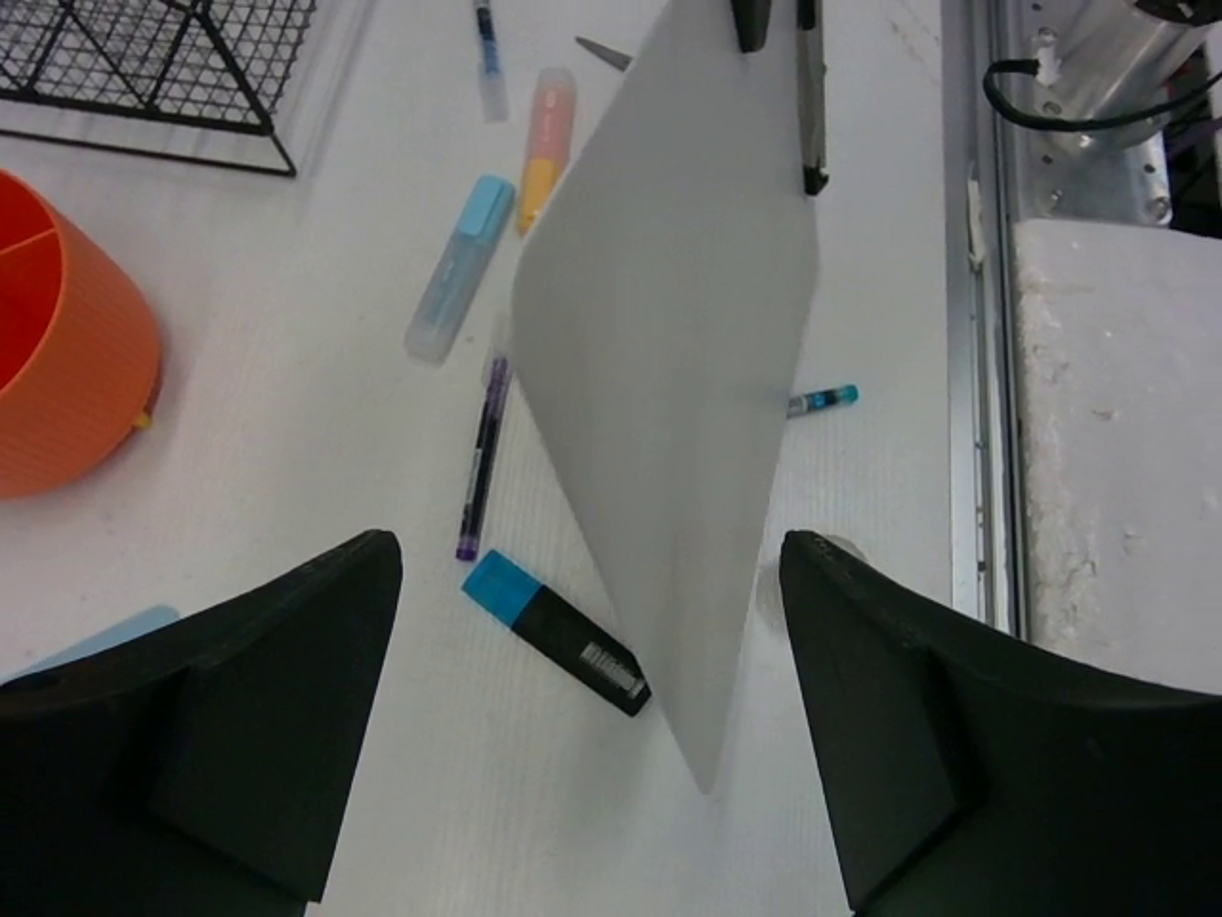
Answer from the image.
- Test: the blue-capped marker at (499, 583) width greater than 1 cm? Answer in JSON.
- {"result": true}
- How much does the blue-capped marker at (499, 583) measure along its longest side in centimeters? Answer in JSON.
- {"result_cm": 10.2}
- Which one is more distant from the lens: the blue-capped marker at (499, 583) or the blue pen at (493, 94)? Answer in JSON.
- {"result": "blue pen"}
